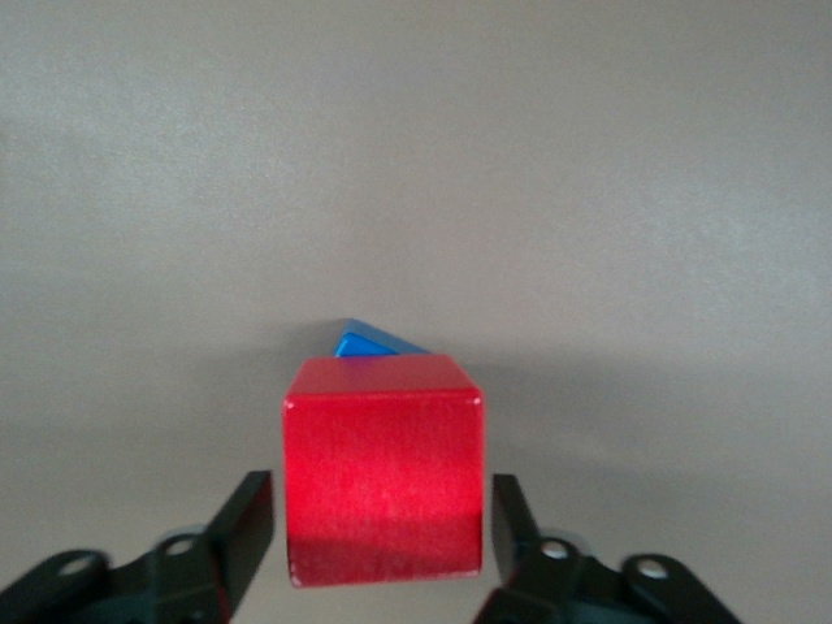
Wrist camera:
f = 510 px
### What distance along the pointing axis separates the jaws from the blue cube seen at (367, 343)?
(a) 0.007 metres (b) 0.026 metres (c) 0.013 metres
(b)

### Teleop question: on the wrist feed, do I drive up or down to aim at the blue cube seen at (367, 343)?
(a) up (b) down
(a)

### How far am I from the red block seen at (384, 469), measured at the fingertips?
(a) 0.393 metres (b) 0.091 metres (c) 0.189 metres (d) 0.043 metres
(d)

### Looking at the image, how far left or right of the fingertips is the blue cube seen at (367, 343) (m)?
left: 0.008 metres

